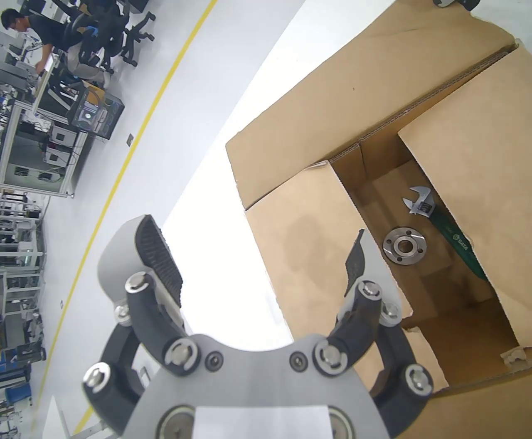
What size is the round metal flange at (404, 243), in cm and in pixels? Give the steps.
Actual span ≈ 5.5 cm
Edge pixels: (404, 227), (404, 265)
Span in pixels = 265 - 227 = 38 px
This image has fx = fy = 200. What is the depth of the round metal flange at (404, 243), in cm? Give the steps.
Depth = focal length * actual span / span in pixels = 200 * 5.5 / 38 = 28.9 cm
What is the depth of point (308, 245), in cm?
20.9
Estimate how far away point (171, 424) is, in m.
0.05
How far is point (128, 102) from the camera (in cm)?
220.1
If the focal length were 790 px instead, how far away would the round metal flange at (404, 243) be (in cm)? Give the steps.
Depth = focal length * actual span / span in pixels = 790 * 5.5 / 38 = 114.3 cm
